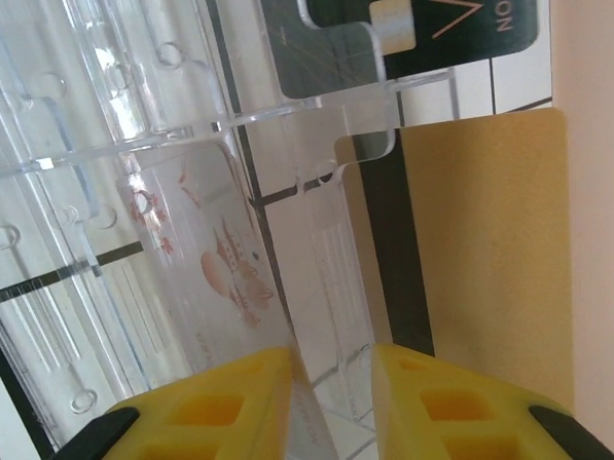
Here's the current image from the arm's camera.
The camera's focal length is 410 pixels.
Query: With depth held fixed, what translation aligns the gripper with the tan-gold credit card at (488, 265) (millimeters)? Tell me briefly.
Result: It needs 38 mm right and 18 mm up.
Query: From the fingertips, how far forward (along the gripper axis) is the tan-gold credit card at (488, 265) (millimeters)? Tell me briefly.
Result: That'd be 15 mm.
